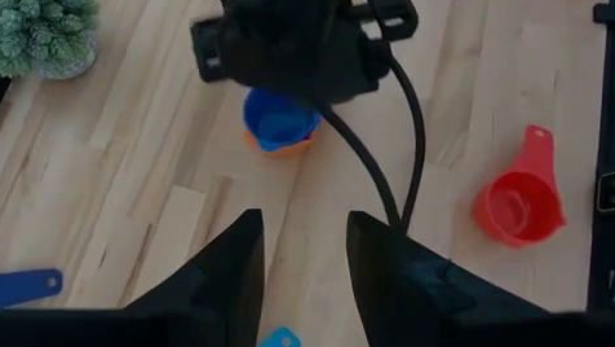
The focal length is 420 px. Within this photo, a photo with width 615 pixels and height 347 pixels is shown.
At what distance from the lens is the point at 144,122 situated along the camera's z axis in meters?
0.499

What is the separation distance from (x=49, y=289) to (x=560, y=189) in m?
0.586

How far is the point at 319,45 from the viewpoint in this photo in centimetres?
20.8

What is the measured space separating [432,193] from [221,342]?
1.526 feet

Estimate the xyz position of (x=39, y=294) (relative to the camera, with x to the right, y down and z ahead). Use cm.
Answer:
(-29.2, 13.2, 43.5)

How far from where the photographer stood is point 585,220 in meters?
0.495

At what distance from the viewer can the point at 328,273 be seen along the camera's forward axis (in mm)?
466

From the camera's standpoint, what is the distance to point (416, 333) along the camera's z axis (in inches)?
2.81

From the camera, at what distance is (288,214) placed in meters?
0.480

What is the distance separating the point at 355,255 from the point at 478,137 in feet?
1.513

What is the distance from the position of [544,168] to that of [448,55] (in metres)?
0.180

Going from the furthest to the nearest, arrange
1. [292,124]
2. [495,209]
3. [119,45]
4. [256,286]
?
[119,45]
[495,209]
[292,124]
[256,286]

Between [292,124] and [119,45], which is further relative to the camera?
[119,45]

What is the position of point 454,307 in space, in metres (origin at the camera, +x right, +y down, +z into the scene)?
(0.021, 0.019, 0.063)

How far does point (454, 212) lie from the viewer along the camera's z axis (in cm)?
49.0

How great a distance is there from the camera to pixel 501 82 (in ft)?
1.752

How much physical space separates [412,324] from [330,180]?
0.420 m

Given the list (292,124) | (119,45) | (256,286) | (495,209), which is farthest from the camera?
(119,45)

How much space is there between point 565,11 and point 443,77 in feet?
0.635

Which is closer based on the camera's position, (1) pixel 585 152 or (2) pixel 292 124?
(2) pixel 292 124

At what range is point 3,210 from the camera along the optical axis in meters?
0.464

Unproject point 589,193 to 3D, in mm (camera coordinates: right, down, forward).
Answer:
(322, 23, 504)
